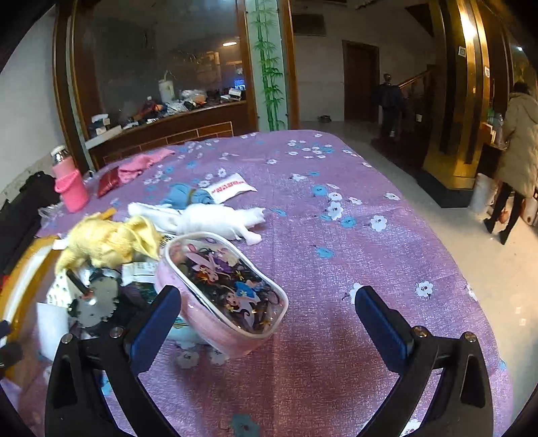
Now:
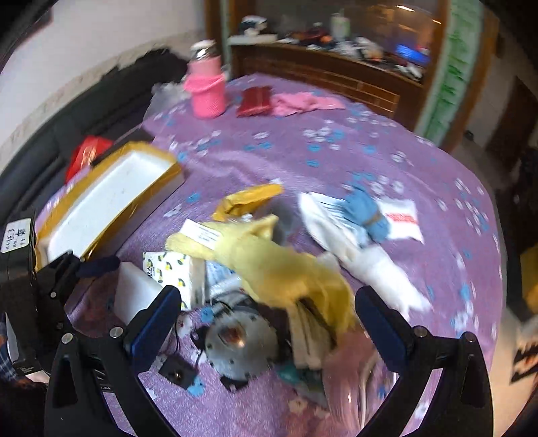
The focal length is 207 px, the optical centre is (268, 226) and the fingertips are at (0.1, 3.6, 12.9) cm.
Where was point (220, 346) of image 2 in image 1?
[85, 309]
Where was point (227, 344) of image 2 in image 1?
[87, 304]
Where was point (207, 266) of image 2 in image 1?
[79, 273]
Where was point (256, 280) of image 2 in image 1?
[94, 249]
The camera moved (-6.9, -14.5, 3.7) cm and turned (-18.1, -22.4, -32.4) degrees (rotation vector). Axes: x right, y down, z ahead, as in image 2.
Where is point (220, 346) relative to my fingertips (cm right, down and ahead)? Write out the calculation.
In image 1: (85, 309)
Lens distortion: too large to triangulate
Depth ≈ 13.4 cm
Right of the camera ≈ -3.6 cm
Down from the camera ≈ 9.1 cm
From the fingertips = (right, down, depth) - fingertips = (-3.6, 9.1, 13.4) - (0.1, 3.6, 12.9) = (-3.7, 5.5, 0.5) cm
Between the fingers? no
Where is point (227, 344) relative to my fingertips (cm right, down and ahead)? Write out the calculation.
In image 1: (87, 304)
Lens distortion: too large to triangulate
Depth ≈ 13.5 cm
Right of the camera ≈ -3.0 cm
Down from the camera ≈ 8.8 cm
From the fingertips = (right, down, depth) - fingertips = (-3.0, 8.8, 13.5) - (0.1, 3.6, 12.9) = (-3.1, 5.2, 0.6) cm
Between the fingers? no
